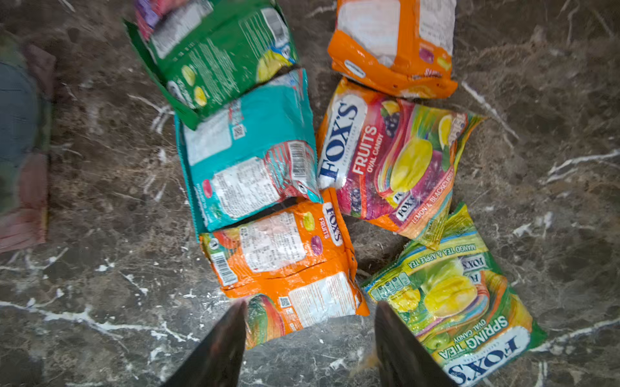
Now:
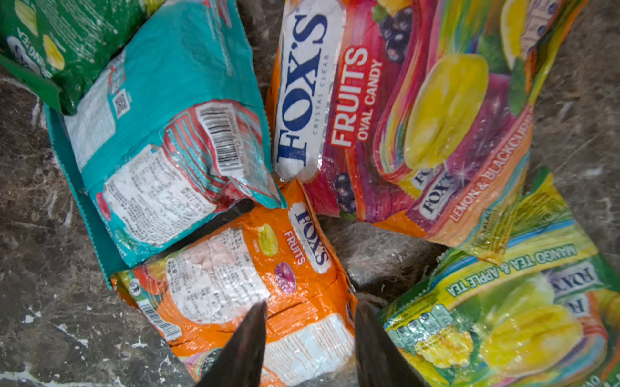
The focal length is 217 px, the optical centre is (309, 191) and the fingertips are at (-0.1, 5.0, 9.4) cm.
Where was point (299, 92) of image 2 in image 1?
[337, 141]
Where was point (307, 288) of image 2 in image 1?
[328, 253]
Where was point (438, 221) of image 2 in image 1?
[405, 222]
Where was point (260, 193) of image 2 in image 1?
[312, 192]
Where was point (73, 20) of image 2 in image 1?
[219, 82]
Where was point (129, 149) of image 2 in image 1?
[240, 157]
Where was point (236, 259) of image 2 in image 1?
[289, 230]
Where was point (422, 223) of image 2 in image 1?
[396, 222]
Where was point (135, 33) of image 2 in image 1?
[247, 93]
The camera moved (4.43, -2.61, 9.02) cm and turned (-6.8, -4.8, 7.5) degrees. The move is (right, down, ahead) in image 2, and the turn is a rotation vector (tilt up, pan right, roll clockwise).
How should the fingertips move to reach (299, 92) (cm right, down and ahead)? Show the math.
Match in image 1: (337, 141)
Lens distortion: small
With the camera's turn undone = (337, 141) rotated by (6.8, 4.8, -7.5) degrees = (348, 107)
Parallax in x = 348 − 299 = 49 px
Pixels from centre = 348 − 309 = 39 px
Depth = (focal length × move right − pixels from centre × move ahead) / parallax = (217 × 4.43 − 39 × 9.02) / 49 = (961.31 − 351.78) / 49 = 609.53 / 49 = 12.4 cm
Right of the camera ≈ -0.6 cm
Down from the camera ≈ -5.3 cm
From the fingertips = (right, down, depth) − fingertips = (-0.6, -5.3, 12.4) − (-0.1, 5.0, 9.4) = (-0.5, -10.3, 3.0) cm
Would the fingertips close on that exact spot? no
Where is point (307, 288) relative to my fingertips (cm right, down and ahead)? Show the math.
Match in image 1: (328, 253)
Lens distortion: small
With the camera's turn undone = (328, 253) rotated by (6.8, 4.8, -7.5) degrees = (352, 222)
Parallax in y = 222 − 288 = -66 px
Pixels from centre = 222 − 191 = 31 px
Depth = (focal length × move down − pixels from centre × move ahead) / parallax = (217 × (-2.61) − 31 × 9.02) / (-66) = (-566.37 − 279.62) / (-66) = -845.99 / (-66) = 12.8 cm
Right of the camera ≈ -0.1 cm
Down from the camera ≈ 5.3 cm
From the fingertips = (right, down, depth) − fingertips = (-0.1, 5.3, 12.8) − (-0.1, 5.0, 9.4) = (0.0, 0.3, 3.4) cm
Would the fingertips close on that exact spot? no
